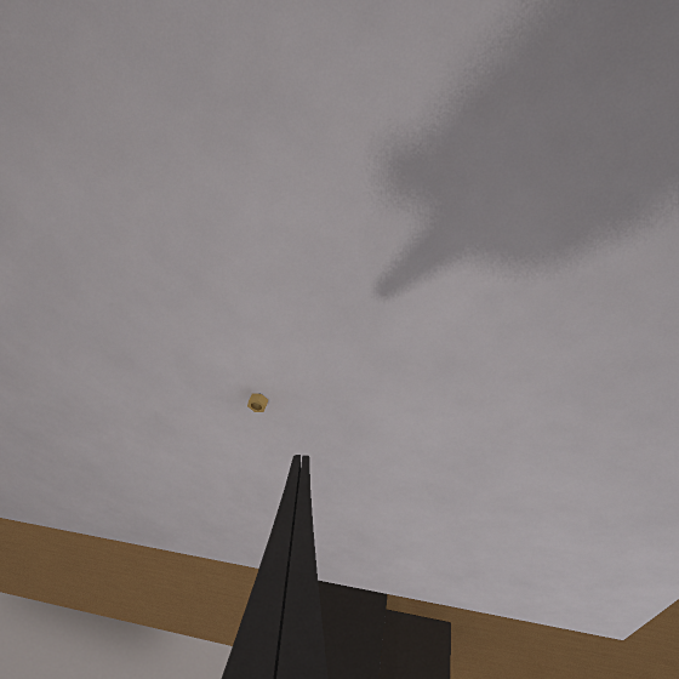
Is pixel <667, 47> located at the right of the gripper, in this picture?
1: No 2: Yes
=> 2
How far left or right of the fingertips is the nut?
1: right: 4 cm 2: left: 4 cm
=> 2
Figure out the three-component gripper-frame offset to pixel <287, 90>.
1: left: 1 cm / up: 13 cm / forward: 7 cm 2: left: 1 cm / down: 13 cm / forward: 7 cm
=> 1
